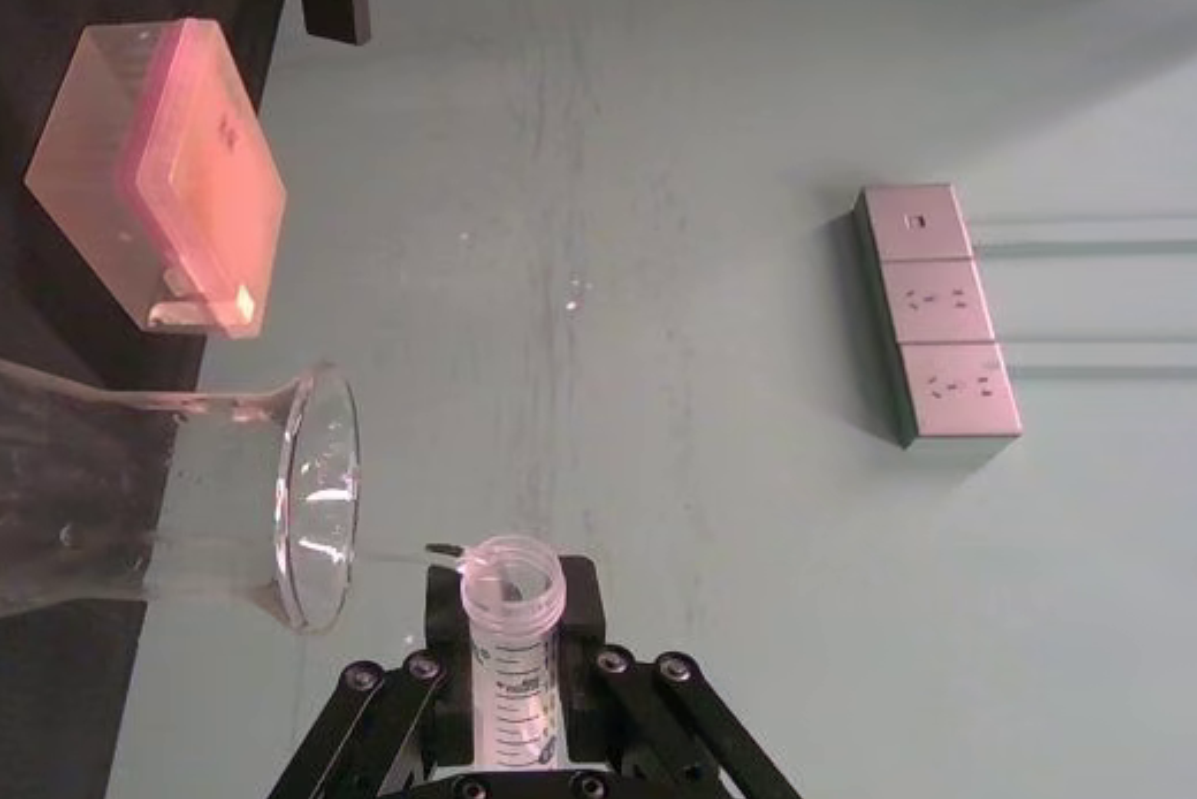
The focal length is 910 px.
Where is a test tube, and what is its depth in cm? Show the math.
Position in the image: (516, 671)
Edge pixels: (473, 652), (555, 652)
Apparent span = 555 - 473 = 82 px
Actual span: about 1.3 cm
Depth = focal length * actual span / apparent span = 910 * 1.3 / 82 = 14.4 cm
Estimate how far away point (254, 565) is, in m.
0.133
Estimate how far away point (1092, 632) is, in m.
0.686
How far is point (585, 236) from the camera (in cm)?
90.2
